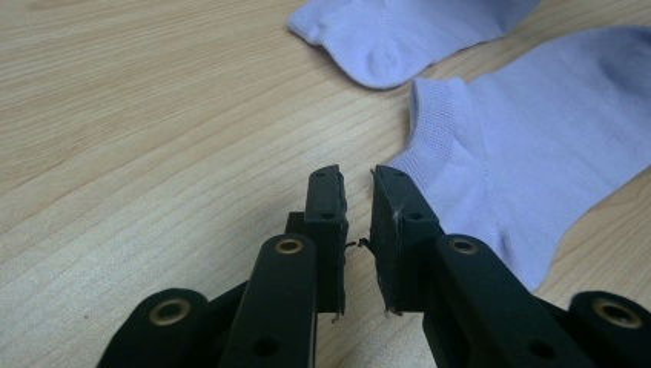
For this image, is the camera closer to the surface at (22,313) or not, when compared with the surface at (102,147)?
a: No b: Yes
b
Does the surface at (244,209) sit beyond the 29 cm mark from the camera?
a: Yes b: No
b
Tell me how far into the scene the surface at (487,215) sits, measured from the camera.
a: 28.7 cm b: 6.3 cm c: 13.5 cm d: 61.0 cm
c
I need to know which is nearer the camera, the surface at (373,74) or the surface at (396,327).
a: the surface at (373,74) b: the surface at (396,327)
b
